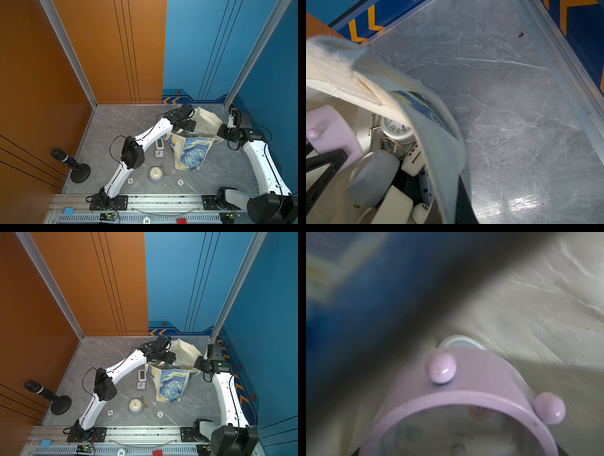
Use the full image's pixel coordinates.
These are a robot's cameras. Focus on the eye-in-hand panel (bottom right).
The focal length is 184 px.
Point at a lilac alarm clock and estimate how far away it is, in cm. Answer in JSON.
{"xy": [459, 439], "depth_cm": 8.6}
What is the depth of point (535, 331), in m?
0.17
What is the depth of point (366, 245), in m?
0.30
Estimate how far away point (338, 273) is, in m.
0.28
